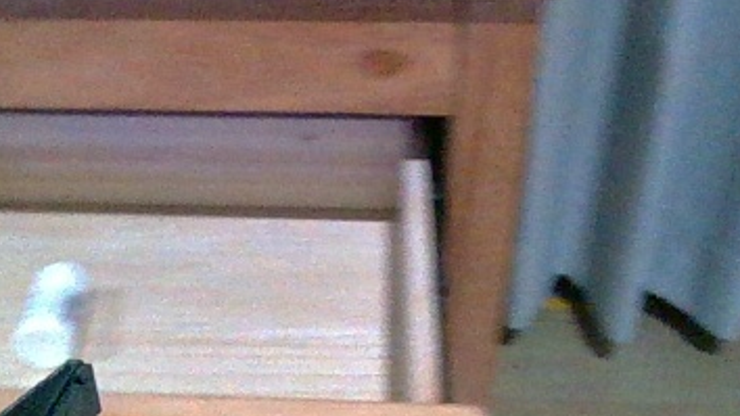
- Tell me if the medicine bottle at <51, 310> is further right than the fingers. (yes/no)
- No.
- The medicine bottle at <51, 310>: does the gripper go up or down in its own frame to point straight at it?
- Down.
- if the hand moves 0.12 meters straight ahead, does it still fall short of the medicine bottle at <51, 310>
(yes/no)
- Yes.
